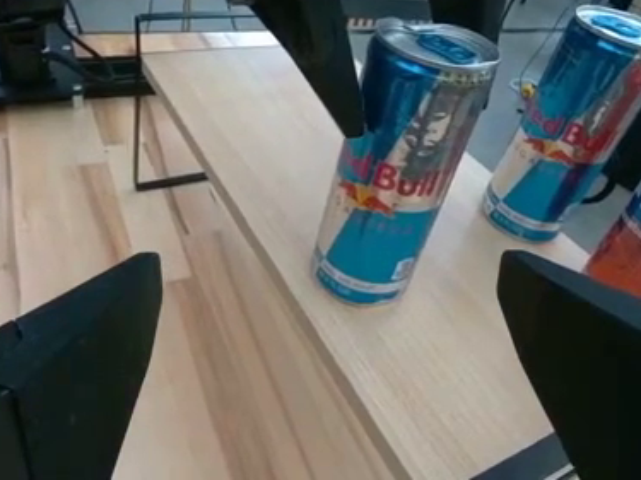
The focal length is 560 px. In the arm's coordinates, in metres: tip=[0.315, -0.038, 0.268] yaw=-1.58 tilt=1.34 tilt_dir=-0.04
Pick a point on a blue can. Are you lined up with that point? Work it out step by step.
Blue can: pixel (400, 163)
Where the gripper would land if lowered straight down: below the image
Error right in the image ≈ 0.045 m
Error up in the image ≈ 0.114 m
Image right, in the arm's axes = (cos(yaw), sin(yaw)) = (cos(-1.58), sin(-1.58)) = (-0.009, -1.000)
Image up, in the arm's axes = (-sin(yaw), cos(yaw)) = (1.000, -0.009)
Move = error right × image right + error up × image up = 0.045 × (-0.009, -1.000) + 0.114 × (1.000, -0.009) = (0.114, -0.046) m
New position = tip + move = (0.315, -0.038) + (0.114, -0.046) = (0.429, -0.084) m
Length of the move = √(0.114² + (-0.046)²) = 0.123 m
Lined up (within 0.02 m)? 0.123 ≥ 0.02, so no
